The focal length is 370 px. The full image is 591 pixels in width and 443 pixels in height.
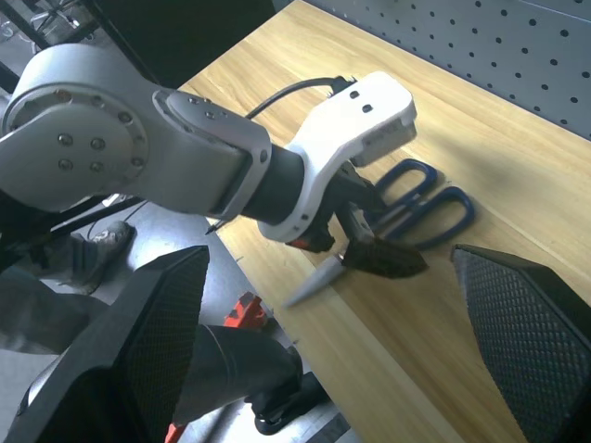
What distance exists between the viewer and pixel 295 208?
0.695 ft

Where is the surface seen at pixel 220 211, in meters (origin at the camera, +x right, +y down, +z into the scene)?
(-0.041, -0.005, 0.202)

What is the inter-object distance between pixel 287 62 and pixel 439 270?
0.335 meters

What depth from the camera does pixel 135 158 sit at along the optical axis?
166mm

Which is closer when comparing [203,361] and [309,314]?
[309,314]

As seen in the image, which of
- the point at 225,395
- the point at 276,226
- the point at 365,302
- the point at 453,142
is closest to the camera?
the point at 276,226

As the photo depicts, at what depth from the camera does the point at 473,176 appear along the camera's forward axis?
0.314 meters

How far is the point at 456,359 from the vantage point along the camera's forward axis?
25.3 centimetres

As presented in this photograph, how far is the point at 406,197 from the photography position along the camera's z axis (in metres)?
0.321

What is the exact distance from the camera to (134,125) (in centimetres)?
15.6

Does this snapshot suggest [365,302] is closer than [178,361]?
No

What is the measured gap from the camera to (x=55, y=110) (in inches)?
5.56

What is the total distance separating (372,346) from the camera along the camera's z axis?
27.3 cm

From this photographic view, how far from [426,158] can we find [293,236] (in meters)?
0.180

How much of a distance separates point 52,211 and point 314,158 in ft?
0.443

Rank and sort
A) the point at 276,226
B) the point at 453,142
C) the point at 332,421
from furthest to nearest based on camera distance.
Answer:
the point at 332,421, the point at 453,142, the point at 276,226

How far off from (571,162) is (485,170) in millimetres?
62

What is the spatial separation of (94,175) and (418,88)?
33.0cm

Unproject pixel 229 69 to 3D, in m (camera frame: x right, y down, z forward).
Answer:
(-0.092, -0.214, 0.511)

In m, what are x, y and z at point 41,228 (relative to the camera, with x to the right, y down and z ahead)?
(-0.129, 0.004, 0.183)

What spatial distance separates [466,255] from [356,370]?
19.9 cm

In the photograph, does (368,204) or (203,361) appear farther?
(203,361)

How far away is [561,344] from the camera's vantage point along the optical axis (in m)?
0.063
